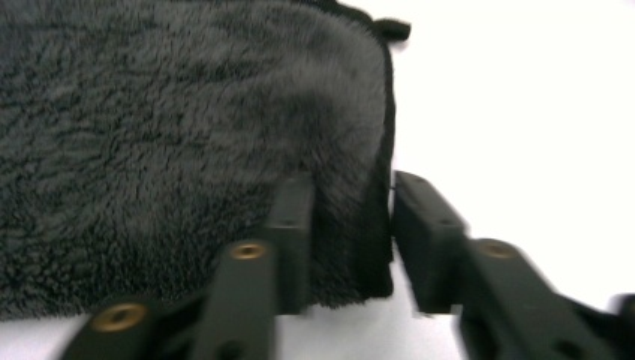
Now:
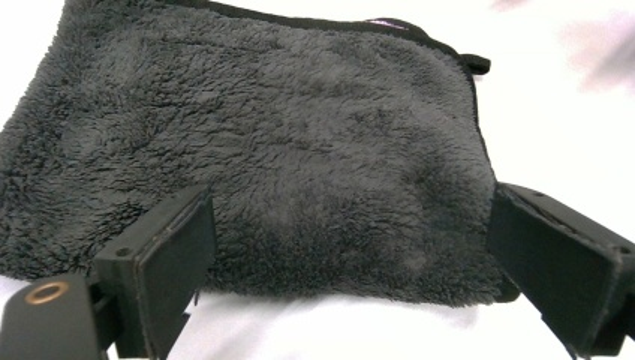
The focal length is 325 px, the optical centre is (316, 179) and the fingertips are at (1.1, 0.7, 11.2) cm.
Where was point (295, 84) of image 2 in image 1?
[172, 69]
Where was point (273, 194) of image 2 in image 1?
[134, 200]
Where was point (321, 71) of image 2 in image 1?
[203, 51]
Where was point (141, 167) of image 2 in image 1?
out of view
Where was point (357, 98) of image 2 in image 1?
[242, 79]
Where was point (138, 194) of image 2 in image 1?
out of view
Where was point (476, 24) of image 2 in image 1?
out of view
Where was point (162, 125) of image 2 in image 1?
[2, 130]
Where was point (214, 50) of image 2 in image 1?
[74, 34]
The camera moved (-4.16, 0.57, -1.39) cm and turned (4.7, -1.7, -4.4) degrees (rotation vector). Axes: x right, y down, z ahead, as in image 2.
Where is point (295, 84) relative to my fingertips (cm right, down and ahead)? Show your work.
Same point in image 1: (172, 69)
Lens distortion: small
With the camera's turn undone = (172, 69) rotated by (-4.7, 1.7, 4.4) degrees = (194, 89)
Shift in x = 194 − 295 = -101 px
Pixels from centre = 194 − 316 = -122 px
Depth = (focal length × move right − pixels from centre × move ahead) / shift = (325 × (-4.16) − (-122) × (-1.39)) / (-101) = (-1352 − 169.58) / (-101) = -1521.58 / (-101) = 15.1 cm
Right of the camera = (x − centre x) × depth / focal length = (295 − 316) × 15.1 / 325 = -1.0 cm
Down from the camera = (y − centre y) × depth / focal length = (84 − 179) × 15.1 / 325 = -4.4 cm
Offset = (right, down, depth) − fingertips = (-1.0, -4.4, 15.1) − (1.1, 0.7, 11.2) = (-2.1, -5.1, 3.9) cm
Between the fingers? no
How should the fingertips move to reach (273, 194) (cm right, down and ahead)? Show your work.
Same point in image 1: (134, 200)
Lens distortion: small
With the camera's turn undone = (134, 200) rotated by (-4.7, 1.7, 4.4) degrees = (143, 213)
Shift in x = 143 − 273 = -130 px
Pixels from centre = 143 − 316 = -173 px
Depth = (focal length × move right − pixels from centre × move ahead) / shift = (325 × (-4.16) − (-173) × (-1.39)) / (-130) = (-1352 − 240.47) / (-130) = -1592.47 / (-130) = 12.2 cm
Right of the camera = (x − centre x) × depth / focal length = (273 − 316) × 12.2 / 325 = -1.6 cm
Down from the camera = (y − centre y) × depth / focal length = (194 − 179) × 12.2 / 325 = 0.6 cm
Offset = (right, down, depth) − fingertips = (-1.6, 0.6, 12.2) − (1.1, 0.7, 11.2) = (-2.7, -0.1, 1.0) cm
Between the fingers? maybe
